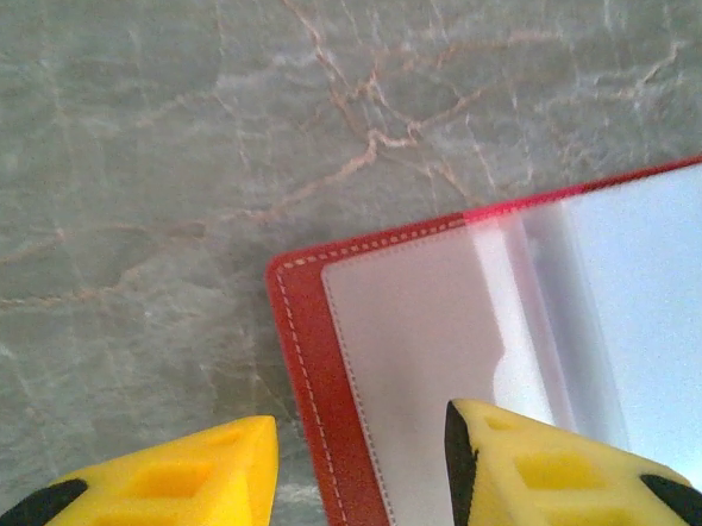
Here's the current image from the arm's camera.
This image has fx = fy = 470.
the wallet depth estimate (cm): 13.9
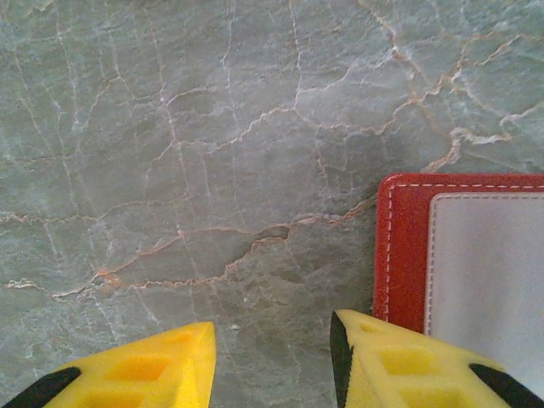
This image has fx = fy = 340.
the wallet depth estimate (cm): 9.3
